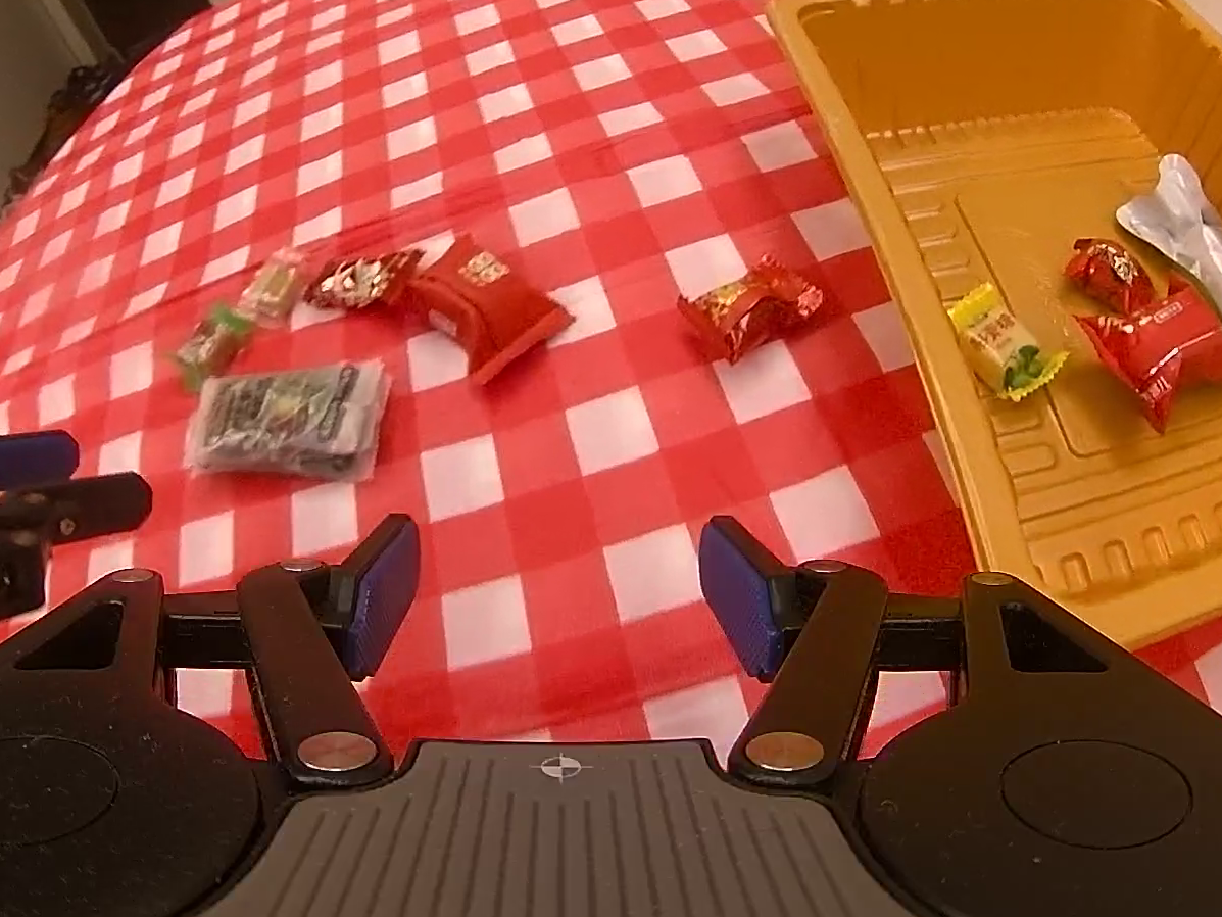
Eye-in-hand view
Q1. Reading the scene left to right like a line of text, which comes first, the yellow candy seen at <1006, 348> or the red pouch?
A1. the red pouch

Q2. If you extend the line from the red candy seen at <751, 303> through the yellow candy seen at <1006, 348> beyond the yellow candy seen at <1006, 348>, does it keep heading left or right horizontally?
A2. right

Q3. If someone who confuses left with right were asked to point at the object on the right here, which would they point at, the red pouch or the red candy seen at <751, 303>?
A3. the red pouch

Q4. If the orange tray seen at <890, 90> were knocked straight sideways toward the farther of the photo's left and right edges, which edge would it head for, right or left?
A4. left

